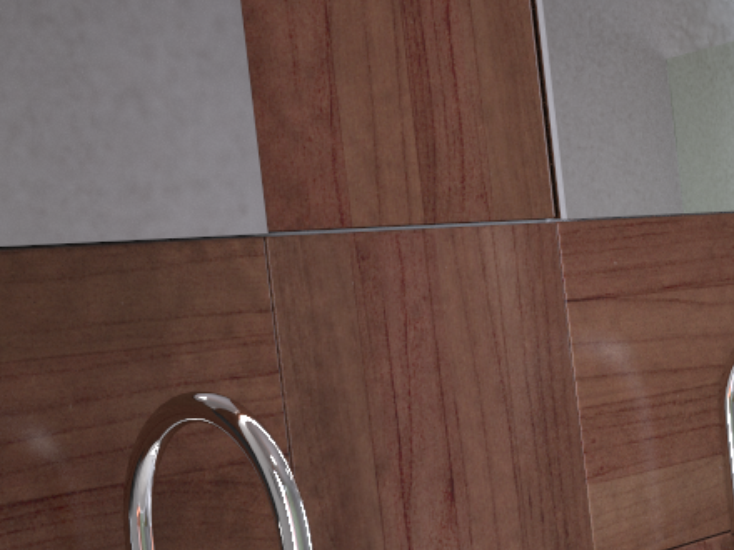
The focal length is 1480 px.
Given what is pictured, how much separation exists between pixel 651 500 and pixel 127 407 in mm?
553

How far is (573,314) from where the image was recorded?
1.32m

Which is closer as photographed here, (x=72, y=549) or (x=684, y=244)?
(x=72, y=549)

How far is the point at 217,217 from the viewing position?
1.09 metres

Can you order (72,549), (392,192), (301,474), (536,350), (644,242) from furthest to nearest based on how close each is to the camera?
(644,242)
(536,350)
(392,192)
(301,474)
(72,549)

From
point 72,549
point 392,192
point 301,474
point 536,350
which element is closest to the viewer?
point 72,549

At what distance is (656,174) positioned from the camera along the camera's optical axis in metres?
1.41

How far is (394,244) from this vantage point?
3.93 ft

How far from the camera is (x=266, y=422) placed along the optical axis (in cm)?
110

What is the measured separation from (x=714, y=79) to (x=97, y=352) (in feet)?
2.44

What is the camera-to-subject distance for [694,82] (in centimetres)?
146

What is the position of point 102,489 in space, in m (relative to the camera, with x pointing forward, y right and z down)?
(1.01, -0.18, 0.14)

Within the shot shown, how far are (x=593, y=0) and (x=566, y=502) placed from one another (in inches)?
18.3

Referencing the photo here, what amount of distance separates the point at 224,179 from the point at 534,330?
33 cm

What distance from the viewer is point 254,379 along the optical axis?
1.10 m

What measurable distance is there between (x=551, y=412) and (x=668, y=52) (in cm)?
39

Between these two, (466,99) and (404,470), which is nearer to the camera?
(404,470)

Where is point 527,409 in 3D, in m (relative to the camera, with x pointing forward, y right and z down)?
(1.27, 0.14, 0.12)

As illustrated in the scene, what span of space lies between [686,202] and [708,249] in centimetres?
6

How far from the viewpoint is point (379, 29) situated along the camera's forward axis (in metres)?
1.21

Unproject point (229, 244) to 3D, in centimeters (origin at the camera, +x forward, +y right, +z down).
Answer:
(110, -10, -2)

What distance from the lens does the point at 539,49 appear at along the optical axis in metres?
1.32

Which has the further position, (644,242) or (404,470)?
(644,242)
